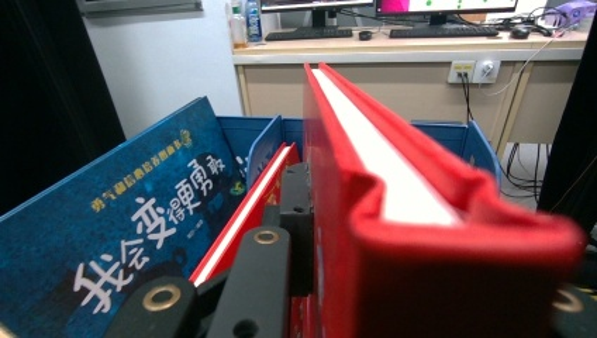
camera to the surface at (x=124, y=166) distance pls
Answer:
20.7 centimetres
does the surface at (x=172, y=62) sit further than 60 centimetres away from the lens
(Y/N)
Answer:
Y
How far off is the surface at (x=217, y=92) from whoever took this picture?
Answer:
149.7 centimetres
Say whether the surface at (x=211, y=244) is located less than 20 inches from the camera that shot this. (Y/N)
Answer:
Y
